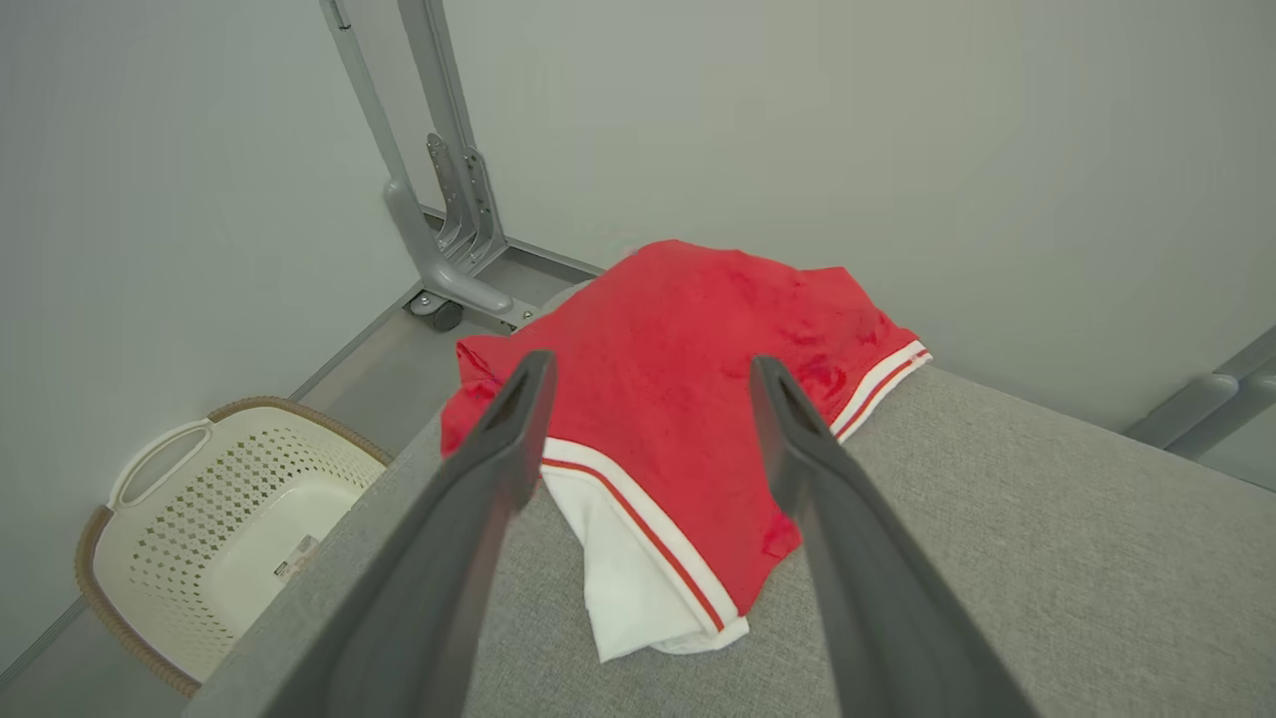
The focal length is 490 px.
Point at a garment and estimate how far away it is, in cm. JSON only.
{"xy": [653, 477], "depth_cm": 19.5}
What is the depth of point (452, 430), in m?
0.231
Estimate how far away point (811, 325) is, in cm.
24.9
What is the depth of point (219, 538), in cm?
52.7
